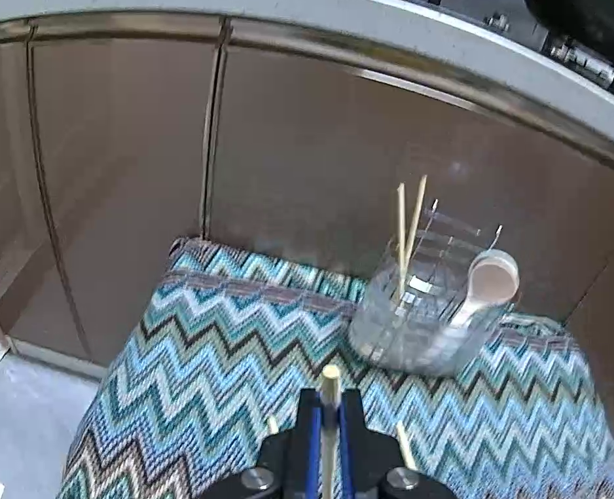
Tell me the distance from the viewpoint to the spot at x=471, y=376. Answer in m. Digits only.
0.43
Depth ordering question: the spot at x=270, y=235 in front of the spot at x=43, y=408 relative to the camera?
yep
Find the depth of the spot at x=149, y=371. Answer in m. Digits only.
0.35
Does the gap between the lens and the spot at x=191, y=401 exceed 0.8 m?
nope
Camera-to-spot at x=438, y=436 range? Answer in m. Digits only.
0.36
